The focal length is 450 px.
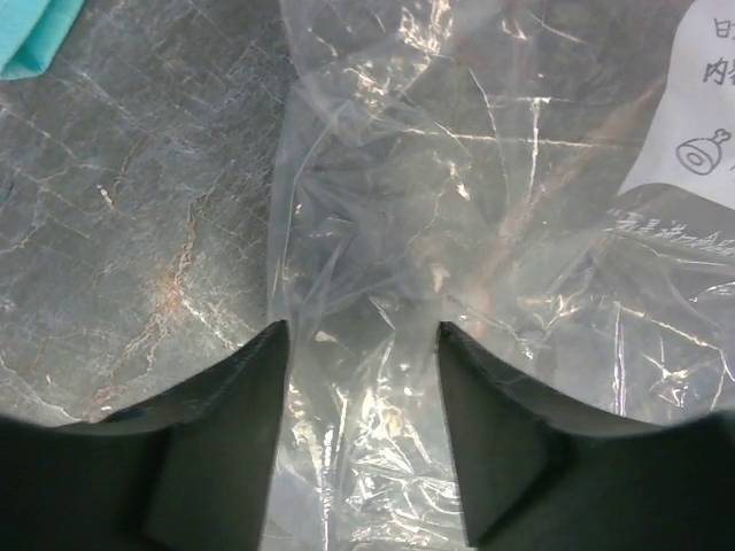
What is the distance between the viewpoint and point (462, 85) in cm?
14.3

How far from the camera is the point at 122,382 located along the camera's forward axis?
0.535 ft

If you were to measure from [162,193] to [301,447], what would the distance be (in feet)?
0.361

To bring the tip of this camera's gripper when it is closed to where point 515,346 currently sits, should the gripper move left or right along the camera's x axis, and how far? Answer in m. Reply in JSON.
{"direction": "right", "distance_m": 0.060}

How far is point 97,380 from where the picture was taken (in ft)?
0.531

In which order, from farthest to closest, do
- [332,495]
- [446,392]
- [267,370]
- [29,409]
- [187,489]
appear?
[332,495]
[29,409]
[446,392]
[267,370]
[187,489]

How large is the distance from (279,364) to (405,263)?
0.188ft

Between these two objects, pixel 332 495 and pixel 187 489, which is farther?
pixel 332 495

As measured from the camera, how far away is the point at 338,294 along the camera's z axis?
0.529ft

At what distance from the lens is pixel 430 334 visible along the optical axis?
0.560 ft

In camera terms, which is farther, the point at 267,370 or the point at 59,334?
the point at 59,334

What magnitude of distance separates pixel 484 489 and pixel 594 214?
112 mm

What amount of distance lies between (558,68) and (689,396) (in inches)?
6.05

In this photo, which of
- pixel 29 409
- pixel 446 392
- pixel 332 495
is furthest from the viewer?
pixel 332 495

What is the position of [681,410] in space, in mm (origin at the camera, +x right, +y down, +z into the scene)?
(140, 59, 198)

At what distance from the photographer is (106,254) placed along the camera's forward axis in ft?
0.484

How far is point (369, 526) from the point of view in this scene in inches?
7.84

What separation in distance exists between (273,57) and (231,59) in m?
0.013

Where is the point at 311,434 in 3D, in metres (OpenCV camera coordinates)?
(-0.022, 0.063, 0.180)

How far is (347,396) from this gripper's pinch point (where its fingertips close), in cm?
4.0

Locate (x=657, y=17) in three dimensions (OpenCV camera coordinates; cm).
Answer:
(9.3, -8.3, 14.2)

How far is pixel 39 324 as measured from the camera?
153 millimetres

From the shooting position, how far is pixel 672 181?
0.530ft

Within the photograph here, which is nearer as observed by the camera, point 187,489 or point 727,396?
point 187,489

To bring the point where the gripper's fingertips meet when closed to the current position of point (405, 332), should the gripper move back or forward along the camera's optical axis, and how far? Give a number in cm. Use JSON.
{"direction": "forward", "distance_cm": 2.0}

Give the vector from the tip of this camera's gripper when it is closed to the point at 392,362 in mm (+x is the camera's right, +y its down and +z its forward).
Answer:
(11, 16, 23)

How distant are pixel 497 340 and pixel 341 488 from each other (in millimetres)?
91
